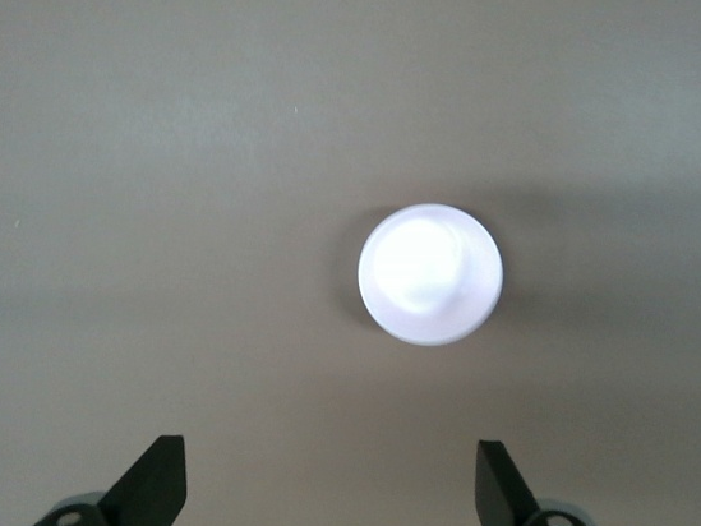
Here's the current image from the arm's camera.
**Distance from camera to the surface at 86,206: does it exceed 90 centimetres?**
Nope.

**I want to know how far the surface at 284,450 is from the camera.**
49.5 centimetres.

**Figure out whether the surface at 594,172 or the surface at 238,503 is nearer the camera.**
The surface at 594,172.

**How far do you reckon the surface at 180,91 is from the surface at 238,503?**
40.8 centimetres.

**How far back from the lens is the surface at 340,255?**
45.9 centimetres.

**i need the depth for the surface at 692,263**
44.0 centimetres.

**Estimate the camera's range to the surface at 180,91.**
43.9 centimetres.

**Taking depth into account, what's the distance between the surface at 594,172 and the surface at 284,450?**
39.4 centimetres.

